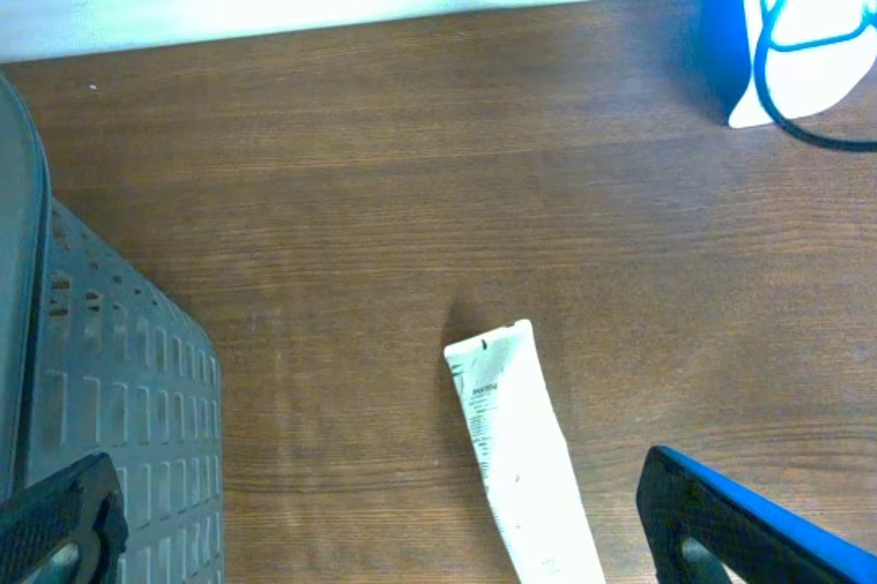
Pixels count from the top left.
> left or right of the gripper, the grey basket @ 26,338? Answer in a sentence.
Compared with the jaws, the grey basket @ 26,338 is off to the left.
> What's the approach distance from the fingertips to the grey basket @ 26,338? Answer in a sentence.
Along where the gripper points, the separation between its tips and the grey basket @ 26,338 is 5.5 cm.
